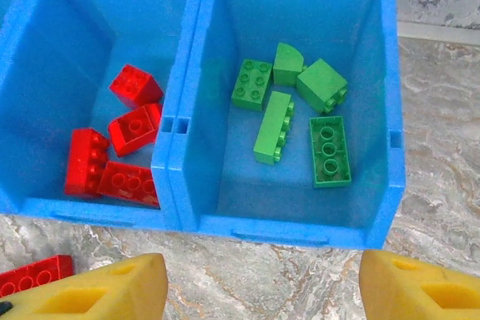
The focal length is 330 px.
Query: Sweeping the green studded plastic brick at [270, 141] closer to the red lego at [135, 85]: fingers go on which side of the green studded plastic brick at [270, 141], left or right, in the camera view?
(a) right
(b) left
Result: (a)
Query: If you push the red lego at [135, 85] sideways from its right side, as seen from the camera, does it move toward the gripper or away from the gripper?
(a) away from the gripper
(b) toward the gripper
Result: (a)
